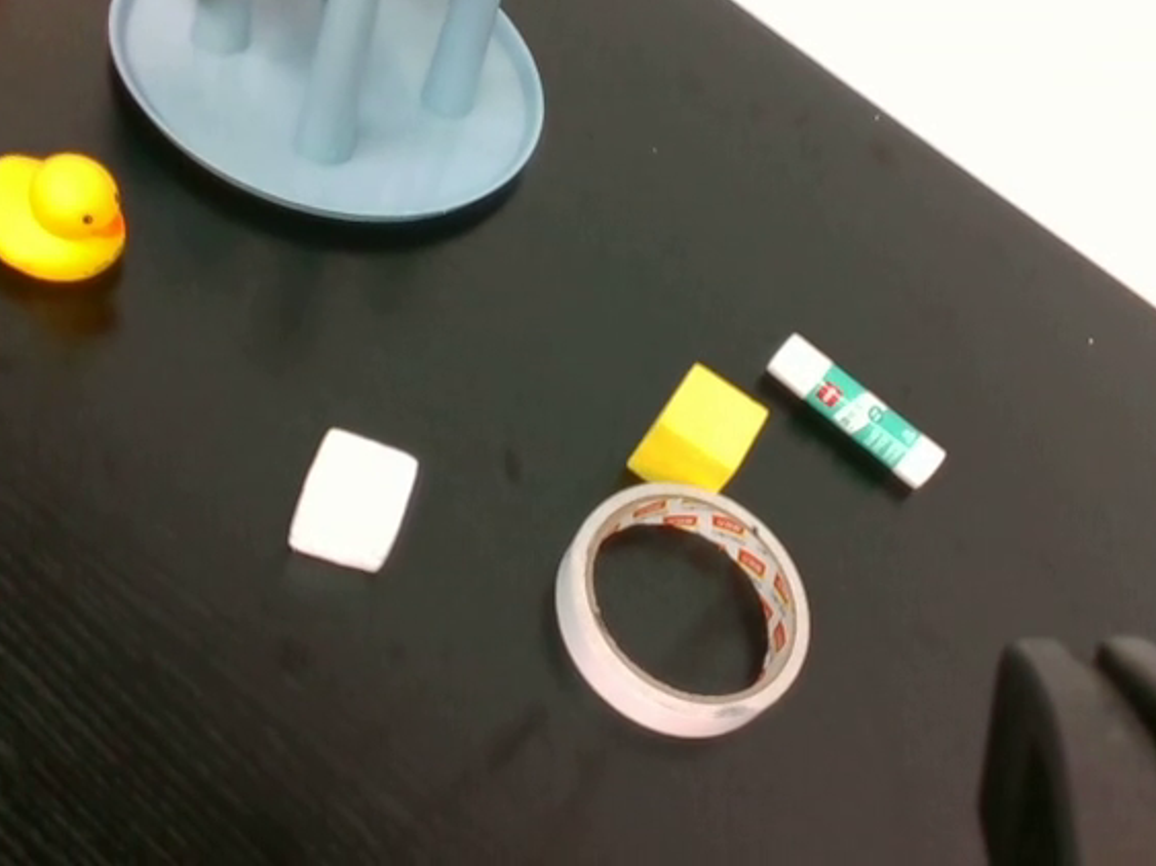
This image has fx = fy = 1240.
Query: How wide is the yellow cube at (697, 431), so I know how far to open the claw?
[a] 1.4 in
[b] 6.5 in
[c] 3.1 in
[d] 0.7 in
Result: [a]
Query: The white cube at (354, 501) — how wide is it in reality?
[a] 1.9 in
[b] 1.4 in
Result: [b]
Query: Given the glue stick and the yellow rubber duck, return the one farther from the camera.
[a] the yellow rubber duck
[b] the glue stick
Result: [b]
